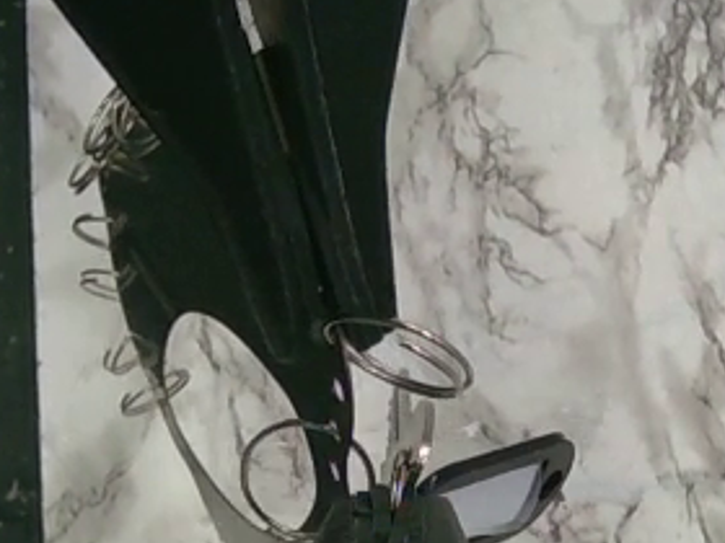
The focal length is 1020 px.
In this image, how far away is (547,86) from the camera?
1.626ft

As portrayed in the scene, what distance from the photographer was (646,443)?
439 mm

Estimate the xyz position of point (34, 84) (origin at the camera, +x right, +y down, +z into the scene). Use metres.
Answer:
(-0.141, -0.080, 0.462)

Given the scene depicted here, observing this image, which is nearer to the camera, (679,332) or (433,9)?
(679,332)

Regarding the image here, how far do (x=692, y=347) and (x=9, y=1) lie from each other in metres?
0.345

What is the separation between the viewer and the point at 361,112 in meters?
0.121

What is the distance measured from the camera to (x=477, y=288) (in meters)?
0.454

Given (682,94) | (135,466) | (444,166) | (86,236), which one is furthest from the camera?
(682,94)

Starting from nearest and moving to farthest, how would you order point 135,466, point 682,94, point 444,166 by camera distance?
point 135,466
point 444,166
point 682,94

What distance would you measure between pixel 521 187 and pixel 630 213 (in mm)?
54

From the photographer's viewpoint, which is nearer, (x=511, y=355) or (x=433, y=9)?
(x=511, y=355)

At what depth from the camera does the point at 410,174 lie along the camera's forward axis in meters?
0.470

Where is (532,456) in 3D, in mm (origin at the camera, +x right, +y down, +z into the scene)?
(29, 32, 173)

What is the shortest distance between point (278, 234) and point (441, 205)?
341 mm

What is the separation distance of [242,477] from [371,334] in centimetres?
27.3

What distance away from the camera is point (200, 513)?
1.331ft

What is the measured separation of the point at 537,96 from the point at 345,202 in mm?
381

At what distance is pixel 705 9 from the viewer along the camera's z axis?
525mm

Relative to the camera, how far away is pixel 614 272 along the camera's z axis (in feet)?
1.529

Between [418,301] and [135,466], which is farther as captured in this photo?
[418,301]

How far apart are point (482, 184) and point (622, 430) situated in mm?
129

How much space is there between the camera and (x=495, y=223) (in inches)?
18.38

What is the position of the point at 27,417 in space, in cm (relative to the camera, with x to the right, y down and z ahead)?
(-13.4, 5.9, 41.4)
